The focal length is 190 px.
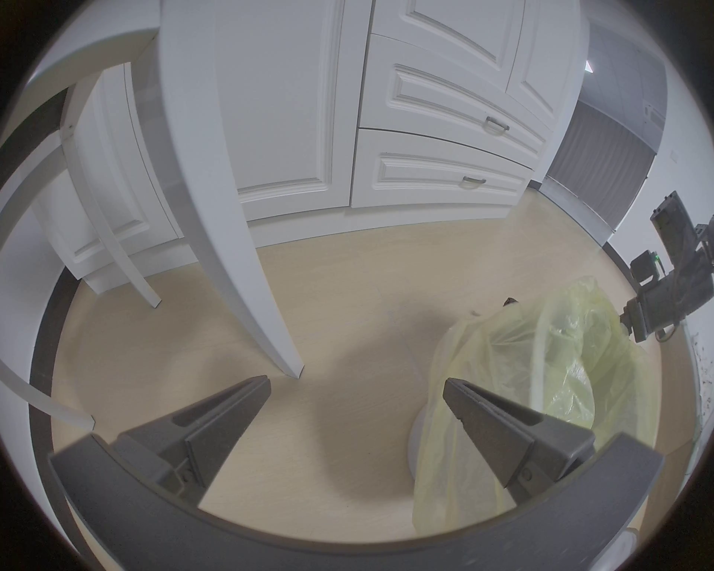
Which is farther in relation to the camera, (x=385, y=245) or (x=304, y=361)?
(x=385, y=245)

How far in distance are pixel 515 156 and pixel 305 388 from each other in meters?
0.888

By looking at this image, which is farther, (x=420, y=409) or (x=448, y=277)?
(x=448, y=277)

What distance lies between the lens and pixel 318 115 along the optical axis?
0.871 feet

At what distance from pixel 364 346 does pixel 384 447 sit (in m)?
0.162

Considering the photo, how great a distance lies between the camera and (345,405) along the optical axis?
0.256m

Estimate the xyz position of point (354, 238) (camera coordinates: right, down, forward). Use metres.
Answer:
(-0.007, -0.128, 0.505)

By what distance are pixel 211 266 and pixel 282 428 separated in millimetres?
254

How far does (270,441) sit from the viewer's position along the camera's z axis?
210 millimetres

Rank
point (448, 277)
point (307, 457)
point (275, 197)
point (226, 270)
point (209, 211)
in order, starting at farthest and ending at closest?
point (448, 277), point (275, 197), point (307, 457), point (226, 270), point (209, 211)

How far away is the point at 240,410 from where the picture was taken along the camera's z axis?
2.52 inches

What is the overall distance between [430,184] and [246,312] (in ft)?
1.756

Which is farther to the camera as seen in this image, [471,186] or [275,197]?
[471,186]

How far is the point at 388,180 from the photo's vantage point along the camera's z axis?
42.3cm

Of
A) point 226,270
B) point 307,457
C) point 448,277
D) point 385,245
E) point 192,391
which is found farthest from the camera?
point 385,245

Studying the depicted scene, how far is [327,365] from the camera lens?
293 mm

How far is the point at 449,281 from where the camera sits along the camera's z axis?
17.41 inches

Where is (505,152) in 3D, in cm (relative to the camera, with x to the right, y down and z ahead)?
(47.5, -42.6, 44.0)

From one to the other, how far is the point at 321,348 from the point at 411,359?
15.6cm

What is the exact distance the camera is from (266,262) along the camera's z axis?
0.421 meters

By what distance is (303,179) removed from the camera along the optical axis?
1.159 feet

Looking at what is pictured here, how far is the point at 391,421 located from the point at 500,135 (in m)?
0.750

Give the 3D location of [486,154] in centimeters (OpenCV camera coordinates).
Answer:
(38.5, -38.9, 43.1)
